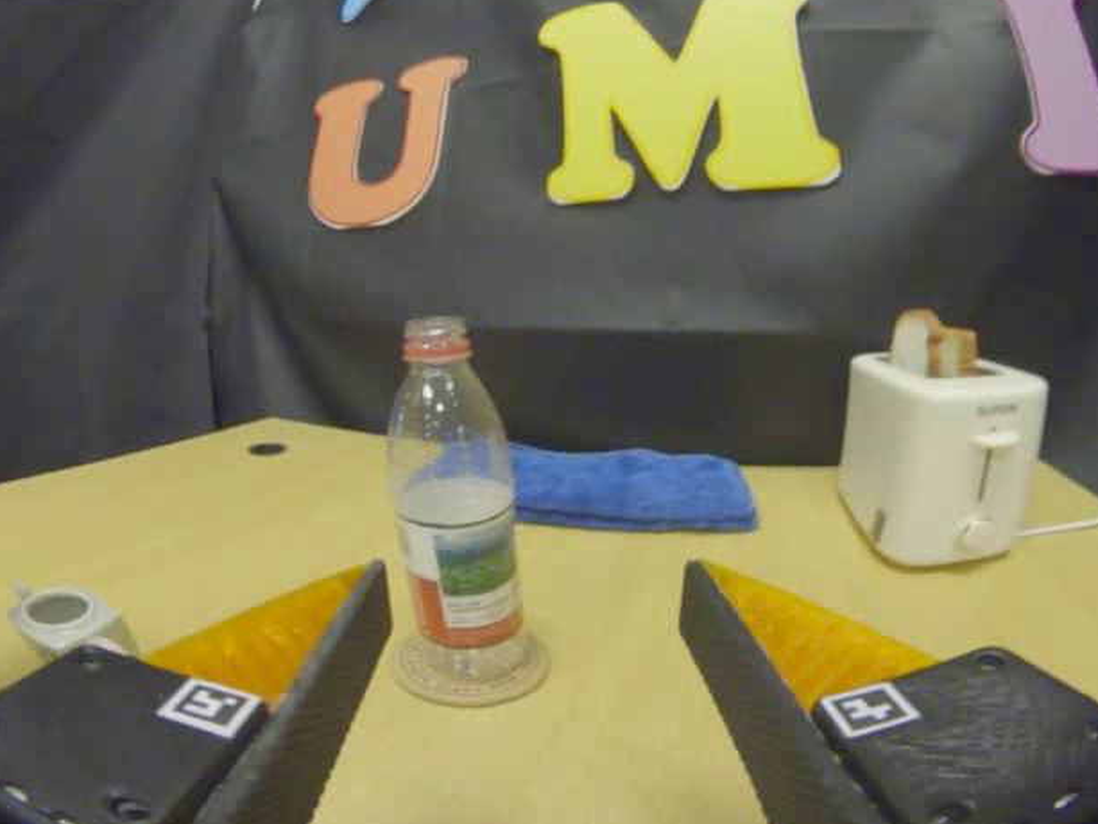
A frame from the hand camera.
Input: Does the bottle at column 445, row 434 come in wider than 10 centimeters? True or false?
Output: False.
Input: What is the camera-frame offset (left/right, up/down, forward/back) of the bottle at column 445, row 434 relative to the round coaster at column 430, row 685?
Output: 1.6 centimeters to the right, 15.8 centimeters up and 1.6 centimeters back.
Input: Going by the image alone, is the blue cloth at column 629, row 488 on the right or the left of the round coaster at column 430, row 685?
Output: Right.
Input: As the frame is displayed, does the blue cloth at column 629, row 488 sit down or up from the round coaster at column 430, row 685?
Output: Up.
Input: Hey, can you tell me whether the round coaster at column 430, row 685 is closer to the camera or farther from it than the blue cloth at column 629, row 488?
Output: Closer.
